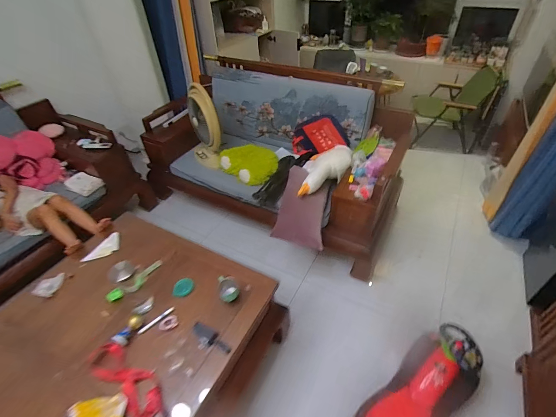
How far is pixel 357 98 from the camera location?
1.791 m

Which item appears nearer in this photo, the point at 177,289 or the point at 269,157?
the point at 177,289

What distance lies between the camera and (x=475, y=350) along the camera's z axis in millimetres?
1246

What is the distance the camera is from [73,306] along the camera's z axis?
127.7 cm

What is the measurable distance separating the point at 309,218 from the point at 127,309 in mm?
965

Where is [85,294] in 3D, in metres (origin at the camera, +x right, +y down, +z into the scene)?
(-0.811, 0.359, 1.301)

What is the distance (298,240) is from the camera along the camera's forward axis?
5.093ft

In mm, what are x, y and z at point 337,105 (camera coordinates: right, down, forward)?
(382, -652, 1847)

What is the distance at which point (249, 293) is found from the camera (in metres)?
1.292

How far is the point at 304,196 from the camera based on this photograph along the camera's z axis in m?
1.666

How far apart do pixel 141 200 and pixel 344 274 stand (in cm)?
153.5

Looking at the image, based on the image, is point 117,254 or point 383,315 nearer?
point 117,254

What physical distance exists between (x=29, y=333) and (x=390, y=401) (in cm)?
146.7

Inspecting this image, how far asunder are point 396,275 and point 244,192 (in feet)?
3.564

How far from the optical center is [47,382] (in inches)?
42.45

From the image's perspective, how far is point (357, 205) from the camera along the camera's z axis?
5.251 feet

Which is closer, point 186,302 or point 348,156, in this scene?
point 186,302

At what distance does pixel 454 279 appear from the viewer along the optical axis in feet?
5.959

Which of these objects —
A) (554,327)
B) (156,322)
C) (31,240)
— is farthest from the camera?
(31,240)

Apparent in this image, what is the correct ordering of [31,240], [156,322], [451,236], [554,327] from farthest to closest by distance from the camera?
[451,236] → [31,240] → [554,327] → [156,322]

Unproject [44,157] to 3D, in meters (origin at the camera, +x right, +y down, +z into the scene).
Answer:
(-1.410, -0.312, 1.836)

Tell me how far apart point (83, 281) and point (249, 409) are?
91.7cm

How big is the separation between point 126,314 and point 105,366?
21.8 cm
